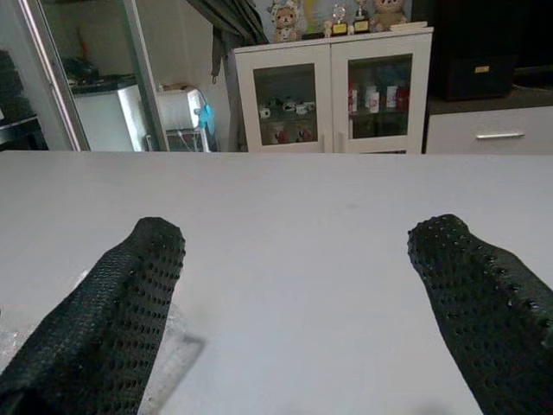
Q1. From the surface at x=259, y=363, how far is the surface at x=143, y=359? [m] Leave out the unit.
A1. 0.205

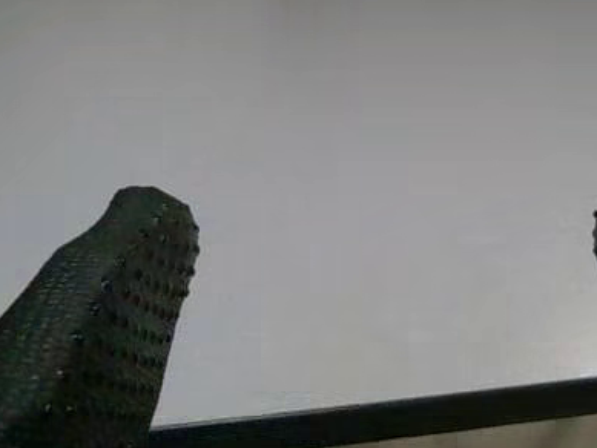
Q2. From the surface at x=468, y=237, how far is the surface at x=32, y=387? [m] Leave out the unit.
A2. 0.198

